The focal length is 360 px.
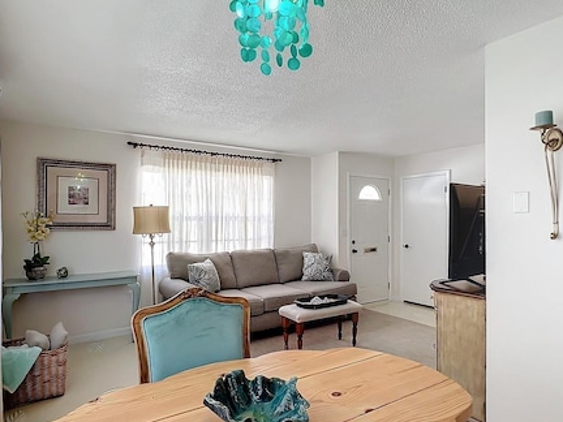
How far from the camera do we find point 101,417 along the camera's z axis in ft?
3.31

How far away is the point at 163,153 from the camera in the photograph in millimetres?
4286

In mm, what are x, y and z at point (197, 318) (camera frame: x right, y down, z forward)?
(-383, 486, 1571)

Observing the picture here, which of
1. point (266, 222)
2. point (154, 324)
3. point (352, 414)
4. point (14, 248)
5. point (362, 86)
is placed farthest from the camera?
point (266, 222)

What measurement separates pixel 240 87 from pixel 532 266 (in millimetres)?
2182

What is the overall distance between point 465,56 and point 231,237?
3.41 metres

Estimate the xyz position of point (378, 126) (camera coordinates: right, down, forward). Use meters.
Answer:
(1.03, -0.90, 3.95)

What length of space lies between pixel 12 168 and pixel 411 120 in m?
4.06

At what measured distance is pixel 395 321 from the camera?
15.3ft

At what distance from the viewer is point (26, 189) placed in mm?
3516

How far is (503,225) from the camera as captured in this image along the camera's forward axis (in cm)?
210

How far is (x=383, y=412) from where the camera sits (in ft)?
3.57

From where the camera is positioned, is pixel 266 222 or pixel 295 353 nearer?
pixel 295 353

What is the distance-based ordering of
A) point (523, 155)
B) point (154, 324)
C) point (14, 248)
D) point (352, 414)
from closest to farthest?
point (352, 414) < point (154, 324) < point (523, 155) < point (14, 248)

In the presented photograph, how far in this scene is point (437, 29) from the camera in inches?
77.4

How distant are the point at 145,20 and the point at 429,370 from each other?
80.5 inches

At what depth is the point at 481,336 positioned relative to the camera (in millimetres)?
2295

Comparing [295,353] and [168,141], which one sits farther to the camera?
[168,141]

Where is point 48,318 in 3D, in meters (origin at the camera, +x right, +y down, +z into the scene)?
(-2.44, 1.13, 3.55)

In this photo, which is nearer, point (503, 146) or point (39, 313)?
point (503, 146)

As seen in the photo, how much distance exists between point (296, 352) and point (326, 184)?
165 inches

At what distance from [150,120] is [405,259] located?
4349mm

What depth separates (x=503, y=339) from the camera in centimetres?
206
